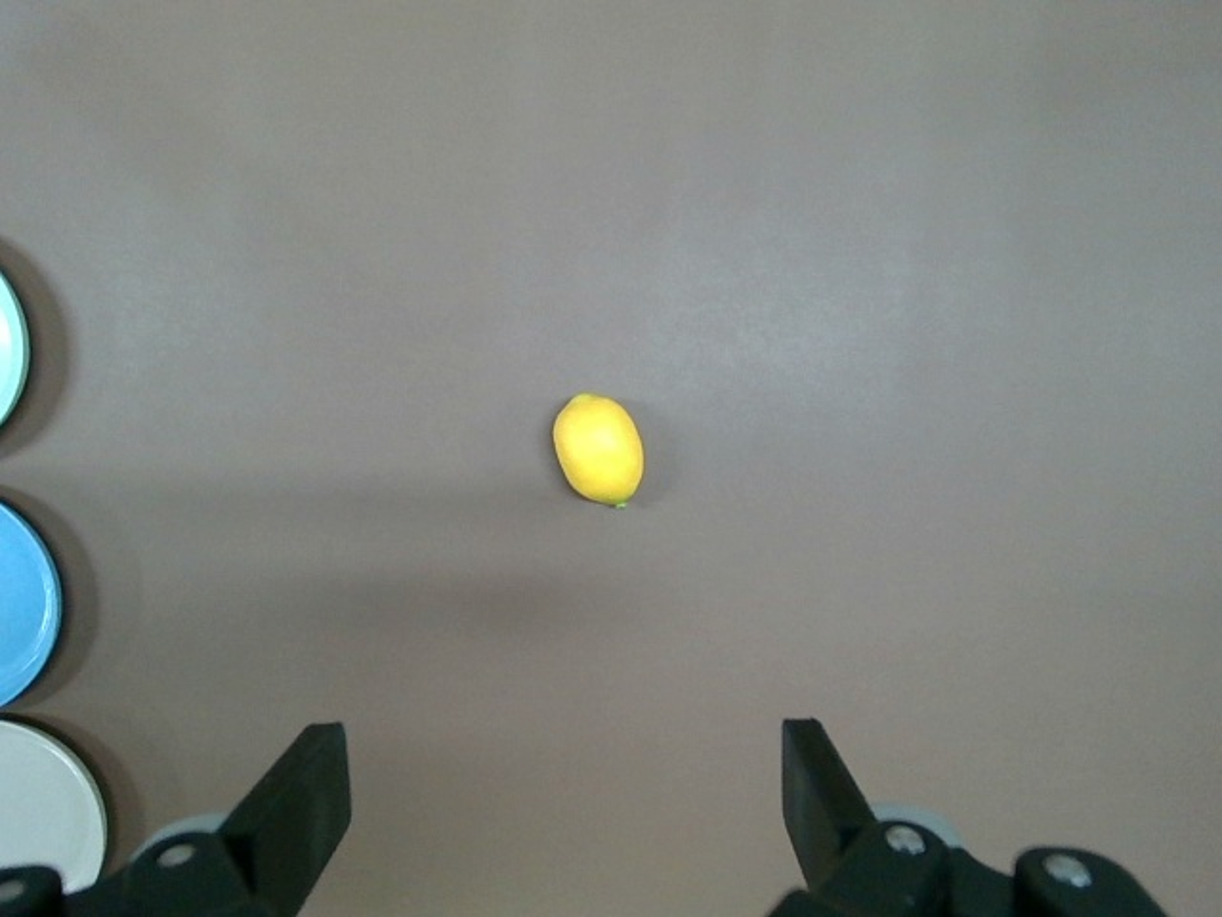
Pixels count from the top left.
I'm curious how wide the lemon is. To grasp the lemon, the gripper must open about 65 millimetres.
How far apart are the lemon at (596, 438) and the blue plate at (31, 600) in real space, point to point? The lemon at (596, 438) and the blue plate at (31, 600) are 482 millimetres apart.
